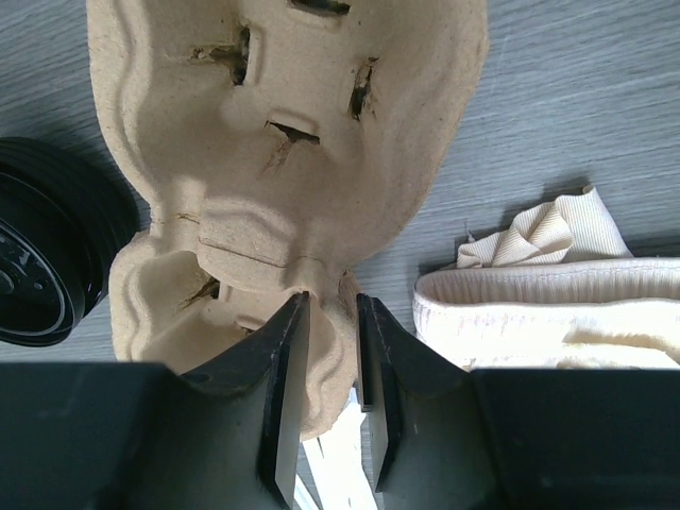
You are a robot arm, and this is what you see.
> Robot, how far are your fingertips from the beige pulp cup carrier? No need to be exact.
0.07 m
